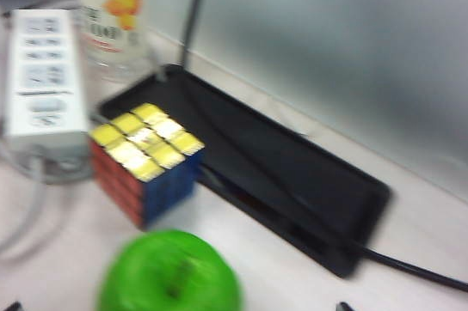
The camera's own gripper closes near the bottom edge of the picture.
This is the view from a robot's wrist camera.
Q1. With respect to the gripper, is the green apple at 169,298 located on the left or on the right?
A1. left

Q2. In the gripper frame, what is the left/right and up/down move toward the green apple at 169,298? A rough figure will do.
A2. 2 centimeters left; 8 centimeters down

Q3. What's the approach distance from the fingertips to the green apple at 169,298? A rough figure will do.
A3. 7 centimeters

